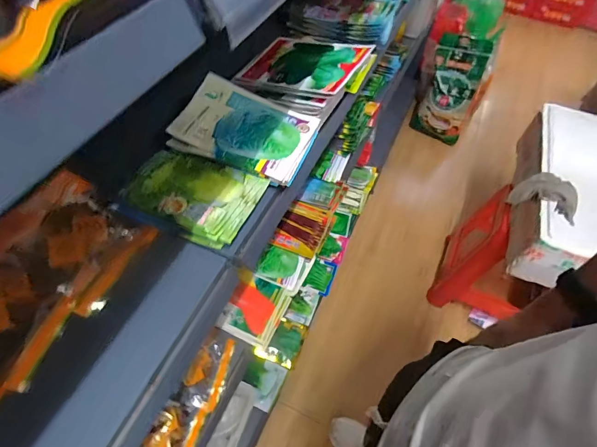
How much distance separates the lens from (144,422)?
14.89 inches

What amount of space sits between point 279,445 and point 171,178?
3.194ft

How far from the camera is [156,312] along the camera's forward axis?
1.620ft

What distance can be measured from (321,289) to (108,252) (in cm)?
90.3

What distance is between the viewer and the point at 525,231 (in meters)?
1.01

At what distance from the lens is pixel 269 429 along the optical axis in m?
1.12

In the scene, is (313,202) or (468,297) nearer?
(313,202)

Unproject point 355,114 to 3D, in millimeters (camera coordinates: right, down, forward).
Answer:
(164, -313, 1023)

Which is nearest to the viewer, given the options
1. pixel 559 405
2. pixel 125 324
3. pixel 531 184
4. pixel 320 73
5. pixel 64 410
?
pixel 559 405

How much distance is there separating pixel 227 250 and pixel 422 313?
129.2 centimetres

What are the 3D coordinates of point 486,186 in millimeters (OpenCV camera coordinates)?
(1035, -202, 1961)

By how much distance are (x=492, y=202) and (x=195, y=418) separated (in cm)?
121.6

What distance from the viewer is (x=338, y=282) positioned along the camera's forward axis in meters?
1.57

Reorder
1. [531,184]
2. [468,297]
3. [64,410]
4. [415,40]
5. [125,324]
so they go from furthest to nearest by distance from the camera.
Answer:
1. [415,40]
2. [468,297]
3. [531,184]
4. [125,324]
5. [64,410]

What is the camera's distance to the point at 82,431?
16.41 inches

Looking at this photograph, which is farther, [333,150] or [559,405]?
[333,150]

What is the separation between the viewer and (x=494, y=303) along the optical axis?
1.29 meters

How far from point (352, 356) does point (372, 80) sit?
41.53 inches

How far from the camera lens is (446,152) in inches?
79.00

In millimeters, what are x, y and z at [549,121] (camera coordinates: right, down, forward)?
(819, -334, 1160)

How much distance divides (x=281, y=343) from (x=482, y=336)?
2.487ft

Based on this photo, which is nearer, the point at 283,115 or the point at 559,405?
the point at 559,405

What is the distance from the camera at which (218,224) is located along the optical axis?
17.38 inches
